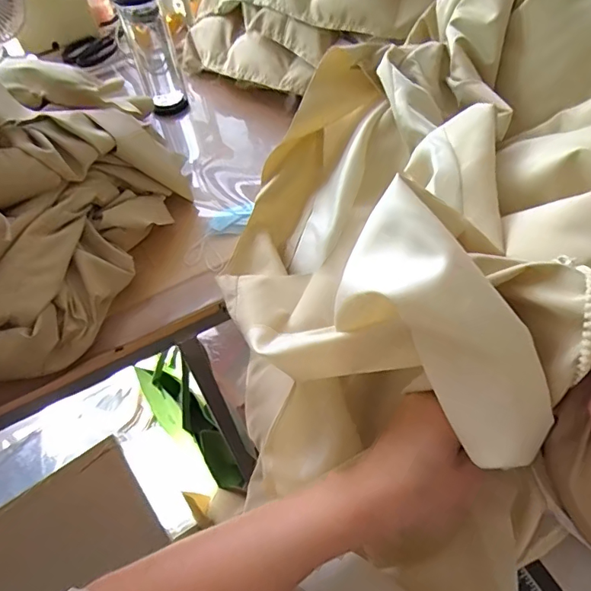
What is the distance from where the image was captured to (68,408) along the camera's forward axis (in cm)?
126.9

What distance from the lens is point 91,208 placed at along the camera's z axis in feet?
1.789

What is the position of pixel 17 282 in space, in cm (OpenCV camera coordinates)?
(-25.8, -1.2, 44.6)

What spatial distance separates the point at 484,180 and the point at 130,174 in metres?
0.426

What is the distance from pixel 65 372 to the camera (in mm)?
491

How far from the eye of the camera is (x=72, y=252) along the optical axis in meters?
0.500

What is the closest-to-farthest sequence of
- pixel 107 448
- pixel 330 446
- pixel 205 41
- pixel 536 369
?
pixel 536 369 → pixel 330 446 → pixel 107 448 → pixel 205 41

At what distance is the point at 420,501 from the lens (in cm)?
27.3

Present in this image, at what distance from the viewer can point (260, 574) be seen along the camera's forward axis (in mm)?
274

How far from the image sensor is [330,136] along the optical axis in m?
0.472

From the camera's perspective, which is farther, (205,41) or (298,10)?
(205,41)

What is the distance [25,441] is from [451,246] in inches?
54.27

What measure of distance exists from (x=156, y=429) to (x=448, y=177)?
1.161m

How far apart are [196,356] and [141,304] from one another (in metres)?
0.091

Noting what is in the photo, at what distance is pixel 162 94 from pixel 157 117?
44 mm

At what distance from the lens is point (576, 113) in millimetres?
376

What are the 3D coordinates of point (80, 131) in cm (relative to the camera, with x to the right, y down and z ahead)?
(-24.1, -18.3, 54.6)

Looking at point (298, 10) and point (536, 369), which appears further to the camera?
point (298, 10)

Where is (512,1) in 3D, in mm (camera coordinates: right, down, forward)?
(189, -254, 415)

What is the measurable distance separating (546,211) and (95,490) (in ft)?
2.412

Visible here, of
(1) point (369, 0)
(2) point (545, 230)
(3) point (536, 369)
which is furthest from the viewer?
(1) point (369, 0)

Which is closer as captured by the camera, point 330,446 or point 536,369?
point 536,369

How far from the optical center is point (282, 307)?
1.196ft
